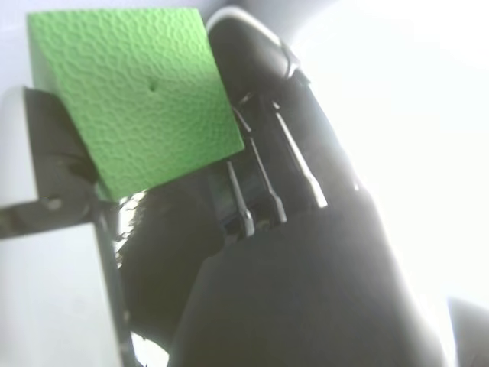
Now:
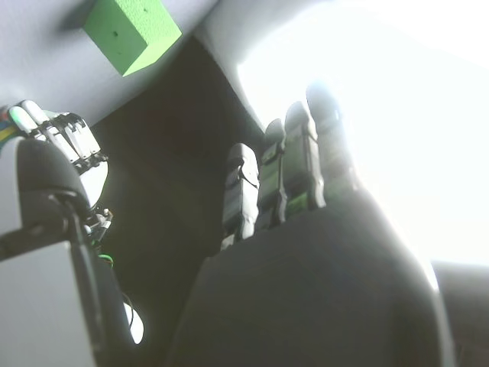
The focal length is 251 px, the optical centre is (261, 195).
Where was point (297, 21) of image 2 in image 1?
out of view
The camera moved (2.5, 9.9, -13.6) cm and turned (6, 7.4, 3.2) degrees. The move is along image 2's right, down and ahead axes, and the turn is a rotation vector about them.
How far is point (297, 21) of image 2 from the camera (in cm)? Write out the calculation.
Match in image 1: out of view, so can't triangulate
Depth ≈ 43.6 cm
